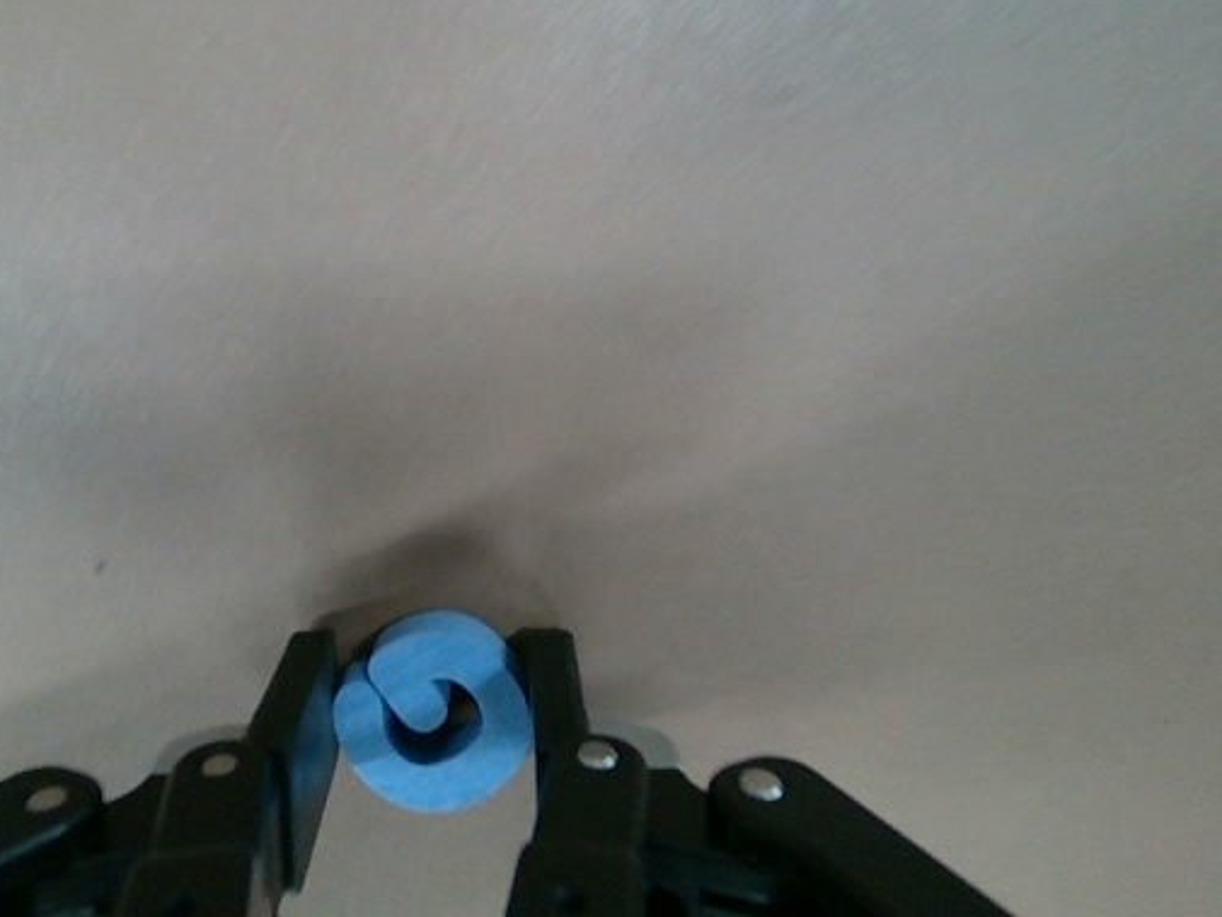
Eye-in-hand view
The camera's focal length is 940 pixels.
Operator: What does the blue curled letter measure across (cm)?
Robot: 3
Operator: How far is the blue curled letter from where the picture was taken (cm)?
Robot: 15
